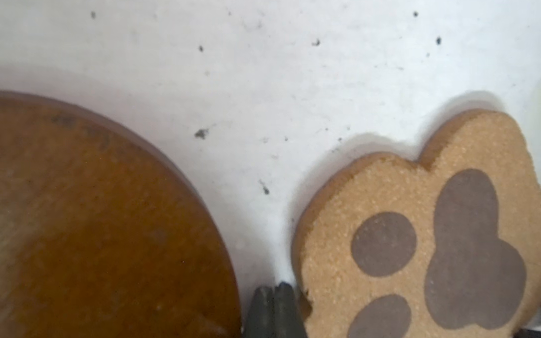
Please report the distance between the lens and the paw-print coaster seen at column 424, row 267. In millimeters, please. 116 mm
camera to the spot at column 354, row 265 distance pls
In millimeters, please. 105 mm
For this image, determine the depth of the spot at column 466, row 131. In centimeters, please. 11.1 cm
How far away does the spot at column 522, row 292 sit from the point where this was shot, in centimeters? 14.1 cm
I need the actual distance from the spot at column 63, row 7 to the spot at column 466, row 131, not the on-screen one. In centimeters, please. 11.9 cm
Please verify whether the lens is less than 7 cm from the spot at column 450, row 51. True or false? False
